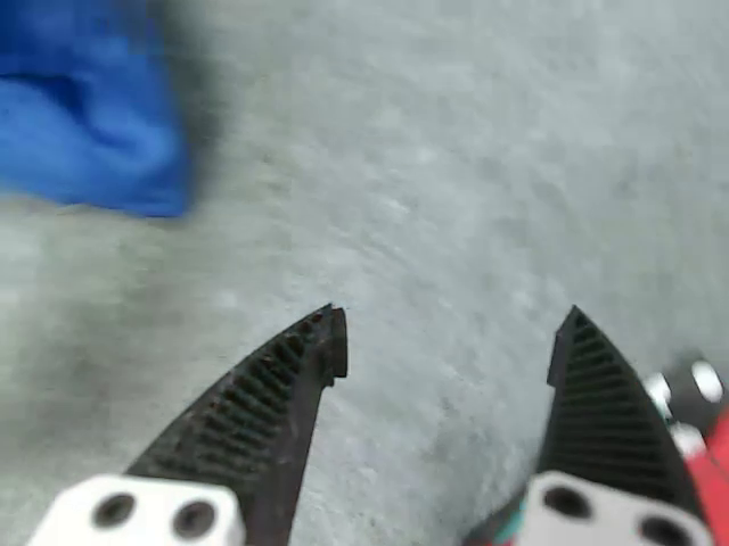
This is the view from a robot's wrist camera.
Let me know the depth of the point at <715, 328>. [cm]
24.3 centimetres
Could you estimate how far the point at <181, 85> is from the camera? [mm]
233 millimetres
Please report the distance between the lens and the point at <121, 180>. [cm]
21.5 centimetres
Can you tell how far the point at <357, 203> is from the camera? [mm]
237 millimetres
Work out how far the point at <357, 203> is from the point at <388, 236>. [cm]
2.1 centimetres
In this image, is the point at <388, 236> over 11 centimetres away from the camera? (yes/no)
yes
